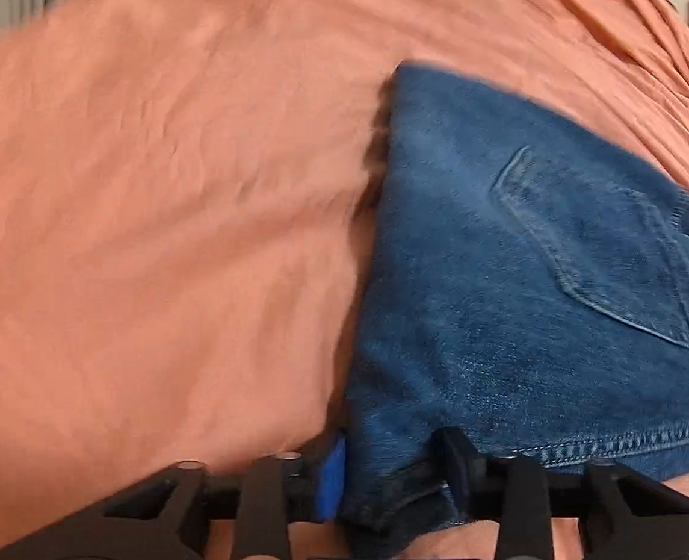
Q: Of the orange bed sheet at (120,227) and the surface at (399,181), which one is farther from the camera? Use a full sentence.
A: As for the surface at (399,181) and the orange bed sheet at (120,227), the farther away is the surface at (399,181).
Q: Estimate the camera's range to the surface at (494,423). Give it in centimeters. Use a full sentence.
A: The range from the camera to the surface at (494,423) is 14.3 cm.
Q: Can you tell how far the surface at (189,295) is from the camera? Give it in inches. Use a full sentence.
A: The surface at (189,295) lies at roughly 5.8 in from the camera.
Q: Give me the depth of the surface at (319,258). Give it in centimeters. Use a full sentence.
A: The surface at (319,258) sits 17.6 cm from the camera.
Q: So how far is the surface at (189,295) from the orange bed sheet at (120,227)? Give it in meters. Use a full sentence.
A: The distance of the surface at (189,295) from the orange bed sheet at (120,227) is about 0.041 m.
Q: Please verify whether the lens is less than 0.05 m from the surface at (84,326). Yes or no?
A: no
